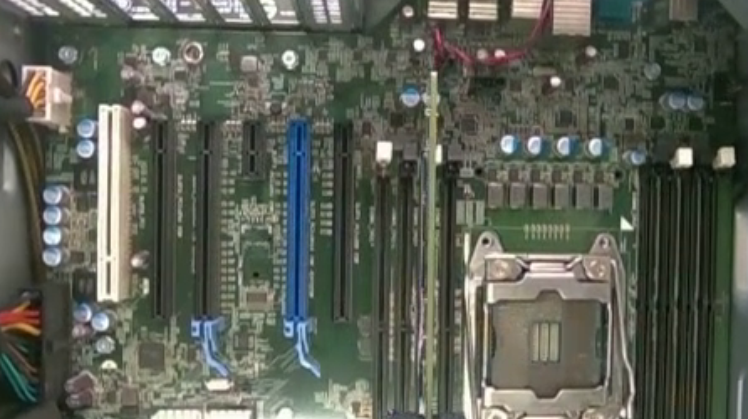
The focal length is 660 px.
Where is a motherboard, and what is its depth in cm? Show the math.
Pixel: (321, 235)
Edges: (74, 287), (726, 255)
Apparent size = √((726 − 74)² + (287 − 255)²) = 653 px
Physical size ≈ 30.5 cm
Distance = focal length × physical size ÷ apparent size = 660 × 30.5 ÷ 653 = 30.8 cm
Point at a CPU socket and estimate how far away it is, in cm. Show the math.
Pixel: (547, 369)
Edges: (467, 341), (626, 341)
Apparent size = 626 − 467 = 159 px
Physical size ≈ 7.6 cm
Distance = focal length × physical size ÷ apparent size = 660 × 7.6 ÷ 159 = 31.5 cm
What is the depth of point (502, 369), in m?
0.310
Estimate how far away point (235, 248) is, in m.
0.305
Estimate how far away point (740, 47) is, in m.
0.315
